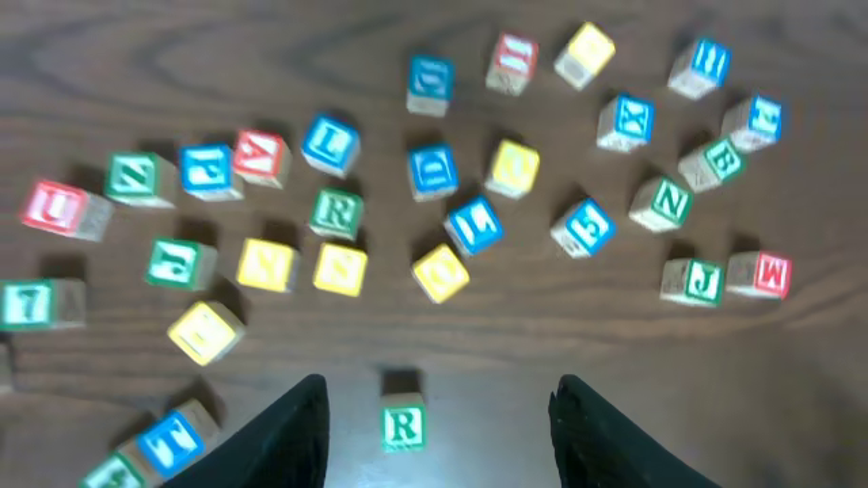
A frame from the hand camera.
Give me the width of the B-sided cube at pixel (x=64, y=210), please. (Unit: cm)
3.0 cm.
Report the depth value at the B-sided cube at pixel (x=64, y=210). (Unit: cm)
27.8 cm.
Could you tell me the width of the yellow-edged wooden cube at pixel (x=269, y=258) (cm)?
3.6 cm.
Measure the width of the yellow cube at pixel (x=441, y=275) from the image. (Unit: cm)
3.2 cm.
